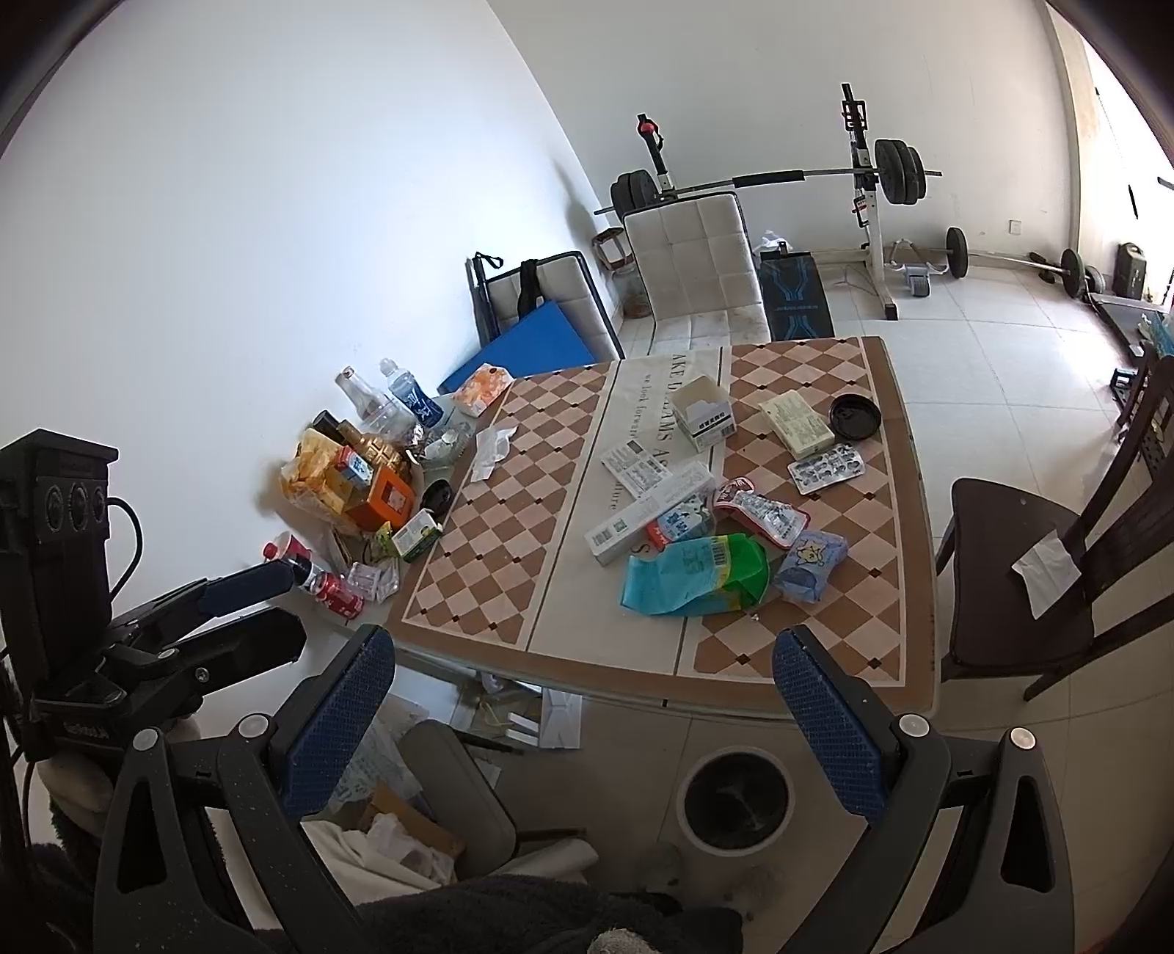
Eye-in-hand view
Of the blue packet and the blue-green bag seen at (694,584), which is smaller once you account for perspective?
the blue packet
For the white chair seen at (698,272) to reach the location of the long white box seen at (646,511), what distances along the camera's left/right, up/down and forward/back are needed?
left by 28.7 cm / down by 76.6 cm / back by 67.6 cm
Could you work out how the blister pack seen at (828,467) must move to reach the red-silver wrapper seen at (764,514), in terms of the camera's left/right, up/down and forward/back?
left by 11.5 cm / down by 6.8 cm / back by 2.0 cm
